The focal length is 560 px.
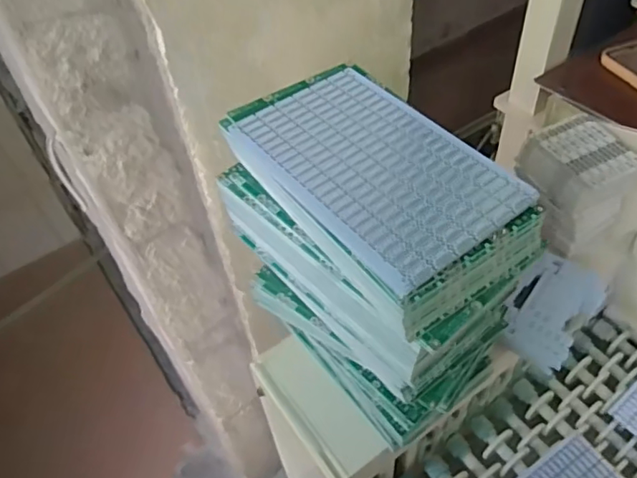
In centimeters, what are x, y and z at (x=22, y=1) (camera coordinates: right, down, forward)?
(-24.8, -20.0, 47.9)

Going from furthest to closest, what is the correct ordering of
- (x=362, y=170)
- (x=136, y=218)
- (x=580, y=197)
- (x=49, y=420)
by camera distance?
(x=49, y=420)
(x=136, y=218)
(x=580, y=197)
(x=362, y=170)

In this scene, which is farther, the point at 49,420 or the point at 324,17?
the point at 49,420

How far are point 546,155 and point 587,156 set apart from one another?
38 millimetres

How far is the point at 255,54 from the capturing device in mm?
626

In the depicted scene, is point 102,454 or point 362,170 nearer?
point 362,170

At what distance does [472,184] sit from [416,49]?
257.6 cm

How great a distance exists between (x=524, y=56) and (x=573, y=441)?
0.444 meters

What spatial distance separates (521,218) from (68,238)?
7.289 feet

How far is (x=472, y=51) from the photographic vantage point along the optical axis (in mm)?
2674

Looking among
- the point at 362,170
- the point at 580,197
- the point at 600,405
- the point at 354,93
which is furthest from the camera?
the point at 600,405

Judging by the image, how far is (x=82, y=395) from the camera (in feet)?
6.966

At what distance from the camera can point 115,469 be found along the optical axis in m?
2.114

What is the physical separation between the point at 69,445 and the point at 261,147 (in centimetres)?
213.3

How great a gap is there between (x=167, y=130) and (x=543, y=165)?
40.9 cm

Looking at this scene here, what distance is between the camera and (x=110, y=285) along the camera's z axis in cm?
208.2

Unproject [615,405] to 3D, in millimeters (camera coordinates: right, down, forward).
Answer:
(327, 184, 602)

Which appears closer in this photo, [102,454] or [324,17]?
[324,17]

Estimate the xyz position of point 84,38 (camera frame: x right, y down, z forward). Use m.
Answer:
(-0.216, -0.185, 0.523)

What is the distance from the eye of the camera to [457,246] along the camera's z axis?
0.283 m

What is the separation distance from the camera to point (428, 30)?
263.5cm

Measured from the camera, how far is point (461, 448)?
1.975 ft

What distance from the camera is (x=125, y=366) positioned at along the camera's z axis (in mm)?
2181
